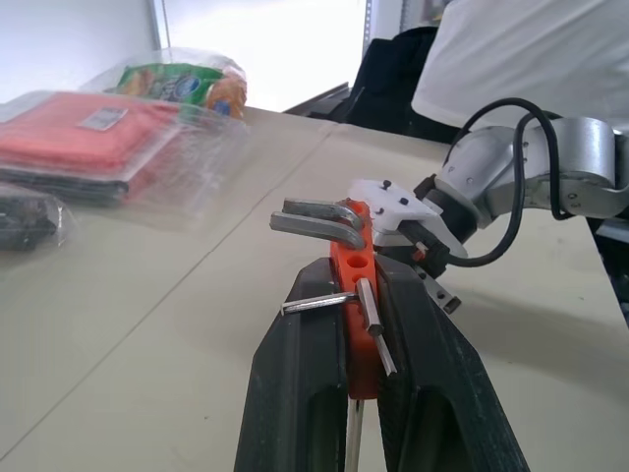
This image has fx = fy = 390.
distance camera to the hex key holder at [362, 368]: 69 mm
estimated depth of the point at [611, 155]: 256 mm
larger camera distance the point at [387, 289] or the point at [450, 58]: the point at [450, 58]
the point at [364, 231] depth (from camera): 89 mm
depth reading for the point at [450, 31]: 617 mm
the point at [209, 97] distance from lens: 636 mm
